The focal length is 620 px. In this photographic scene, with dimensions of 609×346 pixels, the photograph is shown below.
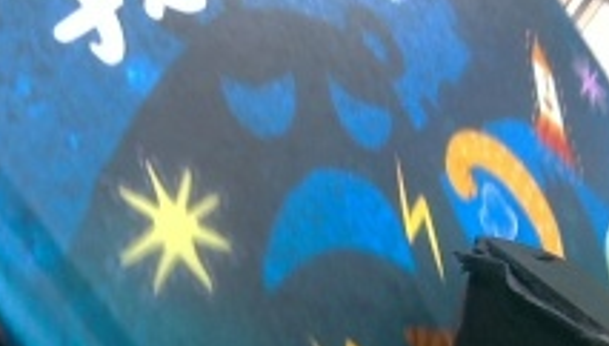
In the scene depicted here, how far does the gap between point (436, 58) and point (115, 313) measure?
0.101 m

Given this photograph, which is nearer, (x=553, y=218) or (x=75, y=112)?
(x=75, y=112)

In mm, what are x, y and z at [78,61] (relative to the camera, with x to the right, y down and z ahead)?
(-29, -14, 77)

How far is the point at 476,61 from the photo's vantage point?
159 millimetres

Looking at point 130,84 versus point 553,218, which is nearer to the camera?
point 130,84

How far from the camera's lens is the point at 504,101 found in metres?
0.162

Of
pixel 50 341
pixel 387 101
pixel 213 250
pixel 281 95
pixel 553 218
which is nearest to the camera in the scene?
pixel 50 341

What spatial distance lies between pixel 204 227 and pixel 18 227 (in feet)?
0.082

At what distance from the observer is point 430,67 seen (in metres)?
0.142

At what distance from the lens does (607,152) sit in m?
0.197

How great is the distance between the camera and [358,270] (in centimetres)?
10.0

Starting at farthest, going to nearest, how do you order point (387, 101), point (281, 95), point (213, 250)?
point (387, 101) > point (281, 95) > point (213, 250)

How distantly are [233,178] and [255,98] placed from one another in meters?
0.016

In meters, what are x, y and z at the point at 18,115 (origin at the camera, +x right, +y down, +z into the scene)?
(-0.033, -0.007, 0.068)

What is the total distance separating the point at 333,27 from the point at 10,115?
6.9 centimetres

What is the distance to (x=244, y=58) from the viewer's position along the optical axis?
100 mm

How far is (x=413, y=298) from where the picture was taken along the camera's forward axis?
0.090m

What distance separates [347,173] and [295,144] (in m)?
0.011

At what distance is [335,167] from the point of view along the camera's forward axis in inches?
4.16

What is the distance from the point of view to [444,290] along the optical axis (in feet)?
0.345

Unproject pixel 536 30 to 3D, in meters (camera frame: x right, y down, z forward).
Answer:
(0.065, -0.040, 0.195)

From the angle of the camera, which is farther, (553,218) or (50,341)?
(553,218)

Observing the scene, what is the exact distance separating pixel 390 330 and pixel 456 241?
30 mm
